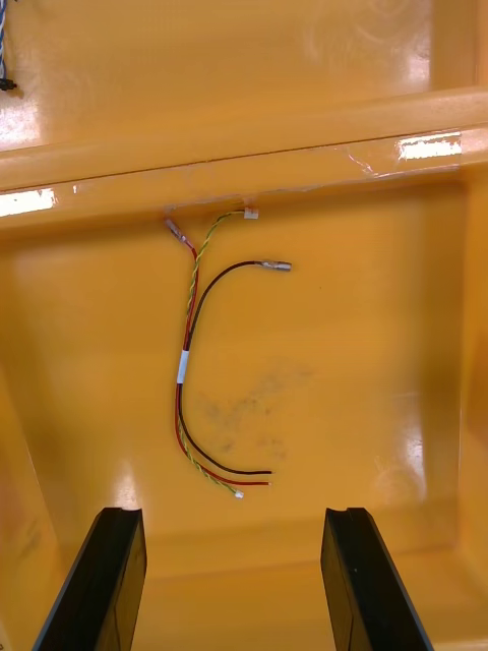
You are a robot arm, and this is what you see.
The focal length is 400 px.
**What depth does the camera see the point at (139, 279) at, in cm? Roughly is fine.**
The camera is 25 centimetres from the point at (139, 279).

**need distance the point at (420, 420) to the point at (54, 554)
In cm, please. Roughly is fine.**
The distance is about 28 centimetres.

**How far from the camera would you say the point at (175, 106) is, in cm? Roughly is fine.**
It's roughly 22 centimetres from the lens.

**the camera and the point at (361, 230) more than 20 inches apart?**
No

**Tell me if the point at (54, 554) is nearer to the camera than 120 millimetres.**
No

